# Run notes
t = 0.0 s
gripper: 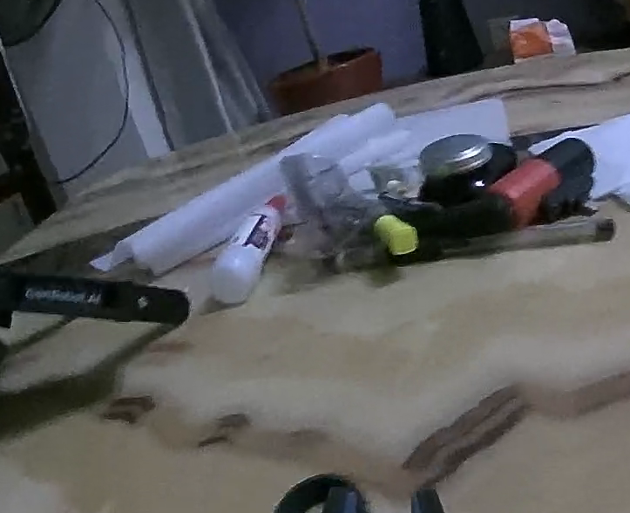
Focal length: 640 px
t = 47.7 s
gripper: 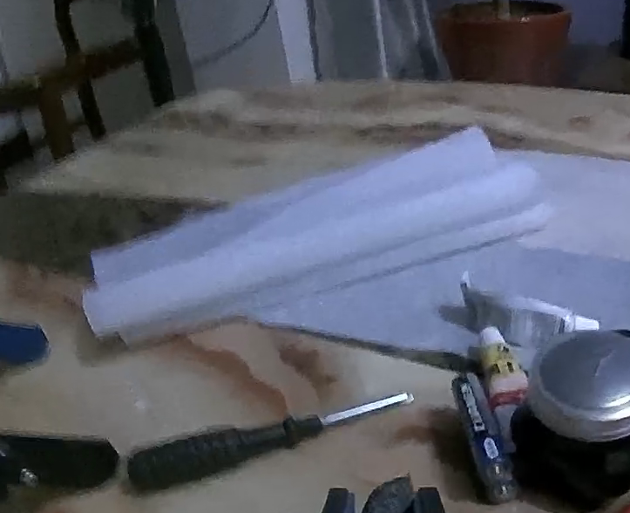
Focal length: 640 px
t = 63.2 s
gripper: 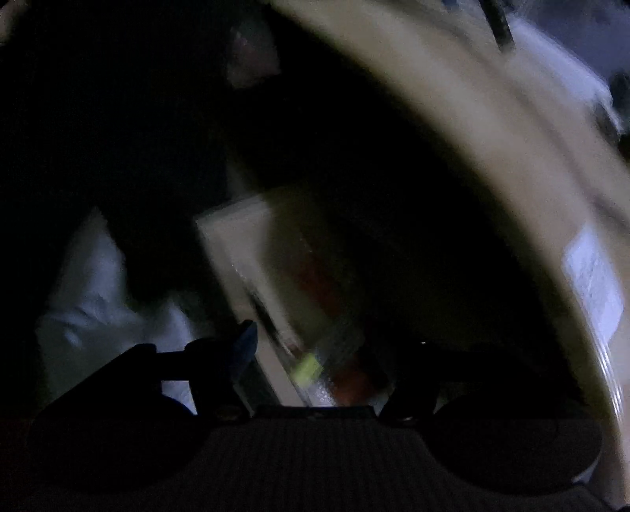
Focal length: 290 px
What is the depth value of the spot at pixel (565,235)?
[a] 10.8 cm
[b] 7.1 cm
[a] 10.8 cm

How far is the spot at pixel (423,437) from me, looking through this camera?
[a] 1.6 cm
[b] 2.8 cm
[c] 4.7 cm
[c] 4.7 cm

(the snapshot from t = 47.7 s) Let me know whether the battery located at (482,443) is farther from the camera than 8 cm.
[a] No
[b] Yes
[b] Yes

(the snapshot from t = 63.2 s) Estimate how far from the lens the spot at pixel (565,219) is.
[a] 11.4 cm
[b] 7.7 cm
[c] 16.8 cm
[a] 11.4 cm

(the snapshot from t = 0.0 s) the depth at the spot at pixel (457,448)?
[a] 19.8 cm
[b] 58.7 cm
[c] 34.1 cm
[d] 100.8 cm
[a] 19.8 cm

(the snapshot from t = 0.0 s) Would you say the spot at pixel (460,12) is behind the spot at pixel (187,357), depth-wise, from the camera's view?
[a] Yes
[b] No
[a] Yes

